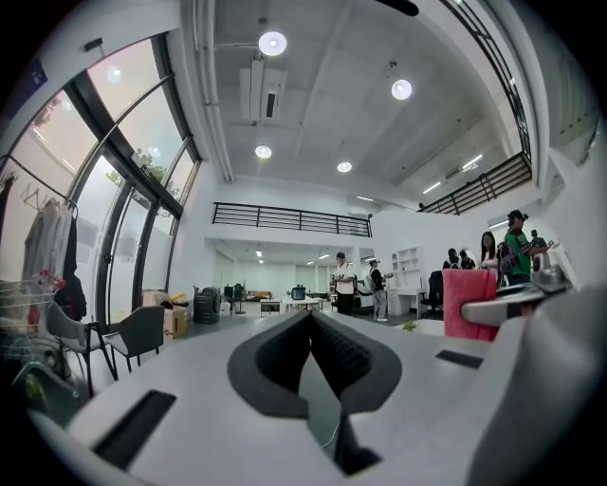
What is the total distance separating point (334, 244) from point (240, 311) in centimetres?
424.8

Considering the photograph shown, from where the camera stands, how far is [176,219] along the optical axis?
9.085ft

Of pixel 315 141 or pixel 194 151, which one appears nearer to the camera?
pixel 194 151

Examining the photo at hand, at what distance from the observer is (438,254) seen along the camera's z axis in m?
2.98

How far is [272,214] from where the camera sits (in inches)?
180.60

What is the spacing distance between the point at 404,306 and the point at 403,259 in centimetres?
137.9

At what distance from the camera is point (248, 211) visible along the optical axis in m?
4.37

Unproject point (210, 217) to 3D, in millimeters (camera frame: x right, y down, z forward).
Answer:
(-3033, -711, 3964)

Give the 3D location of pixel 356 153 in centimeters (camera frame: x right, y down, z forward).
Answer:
(174.8, -312.2, 452.7)

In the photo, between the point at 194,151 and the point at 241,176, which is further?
the point at 241,176

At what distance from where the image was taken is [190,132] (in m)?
2.41

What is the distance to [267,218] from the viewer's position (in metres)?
4.51

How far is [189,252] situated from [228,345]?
4.14 metres

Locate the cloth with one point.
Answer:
(461, 290)

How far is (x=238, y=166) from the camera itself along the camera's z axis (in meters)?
4.47

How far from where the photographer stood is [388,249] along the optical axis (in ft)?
14.54

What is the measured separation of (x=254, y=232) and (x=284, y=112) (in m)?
3.55

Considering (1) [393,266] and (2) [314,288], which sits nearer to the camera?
(1) [393,266]
